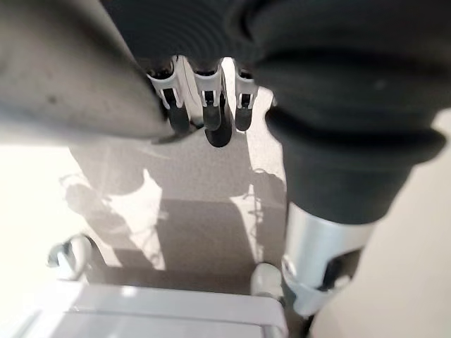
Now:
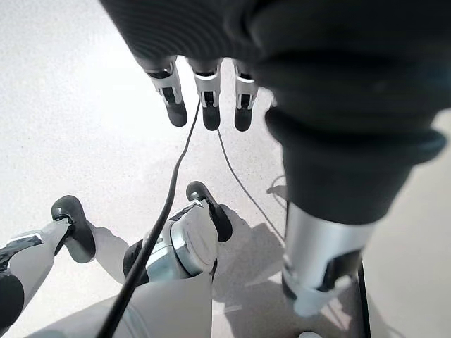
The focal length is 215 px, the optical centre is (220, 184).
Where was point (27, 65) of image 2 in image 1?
out of view
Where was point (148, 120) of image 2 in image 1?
out of view
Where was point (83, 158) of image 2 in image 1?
out of view
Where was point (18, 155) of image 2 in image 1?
out of view
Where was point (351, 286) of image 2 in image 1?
hidden
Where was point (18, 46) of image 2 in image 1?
out of view
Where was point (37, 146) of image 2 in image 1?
out of view
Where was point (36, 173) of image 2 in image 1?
out of view
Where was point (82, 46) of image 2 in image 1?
out of view
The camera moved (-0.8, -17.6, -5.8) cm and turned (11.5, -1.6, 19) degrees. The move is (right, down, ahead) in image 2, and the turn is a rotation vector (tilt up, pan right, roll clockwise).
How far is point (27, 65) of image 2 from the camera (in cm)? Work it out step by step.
Match in image 1: out of view, so can't triangulate
Depth by eye ≈ 61.9 cm
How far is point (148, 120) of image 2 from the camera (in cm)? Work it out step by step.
Match in image 1: out of view, so can't triangulate
Depth by eye ≈ 62.0 cm
